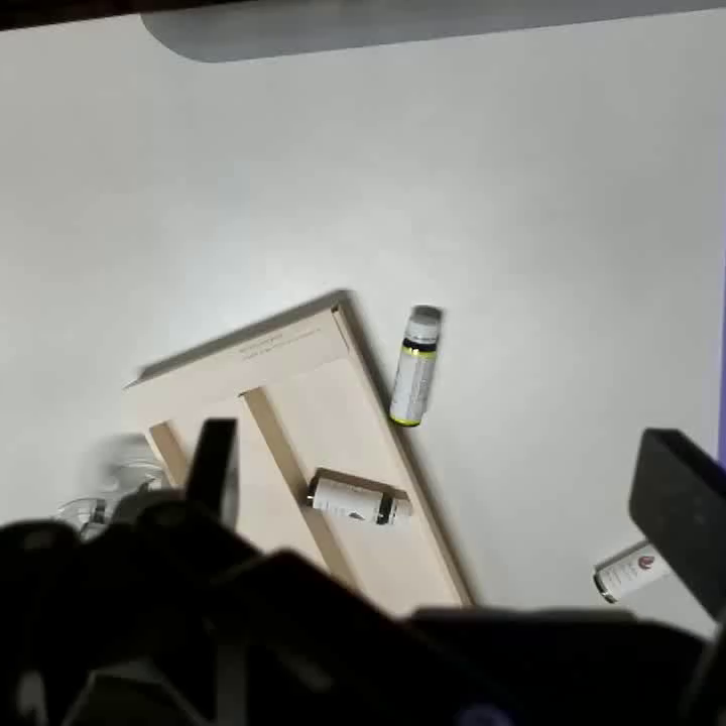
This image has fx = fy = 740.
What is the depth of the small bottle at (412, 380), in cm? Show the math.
Actual span ≈ 9.0 cm
Edge pixels: (404, 426), (427, 307)
Span in the image = √((427 - 404)² + (426 - 307)²) = 121 px
Distance = focal length · actual span / span in the image = 740 · 9.0 / 121 = 55.0 cm
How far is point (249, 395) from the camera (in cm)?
56.5
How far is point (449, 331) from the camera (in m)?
0.522
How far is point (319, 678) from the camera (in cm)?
7.9
